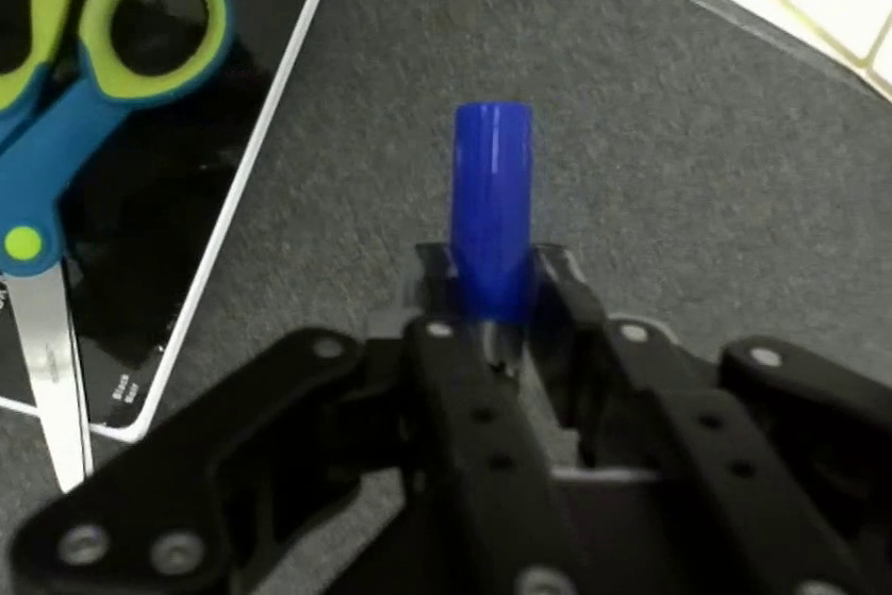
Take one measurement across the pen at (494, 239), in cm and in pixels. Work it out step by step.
Physical size ≈ 1.6 cm
Edge pixels: (449, 239), (529, 239)
Size in the image = 529 - 449 = 80 px
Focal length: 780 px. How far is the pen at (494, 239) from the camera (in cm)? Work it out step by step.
Distance = focal length × physical size / size in the image = 780 × 1.6 / 80 = 15.6 cm
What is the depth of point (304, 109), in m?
0.264
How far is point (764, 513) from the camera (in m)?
0.080
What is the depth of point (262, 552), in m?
0.102
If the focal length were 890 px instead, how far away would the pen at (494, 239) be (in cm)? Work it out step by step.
Distance = focal length × physical size / size in the image = 890 × 1.6 / 80 = 17.8 cm
